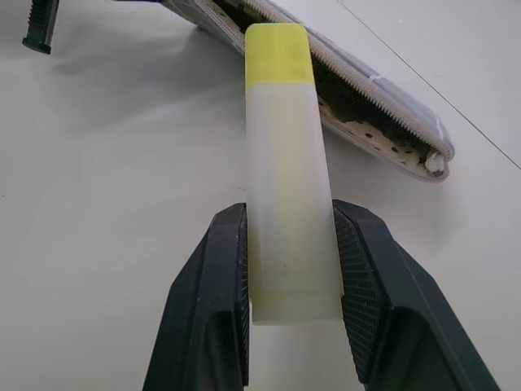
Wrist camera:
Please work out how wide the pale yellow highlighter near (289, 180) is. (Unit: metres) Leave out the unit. 0.023
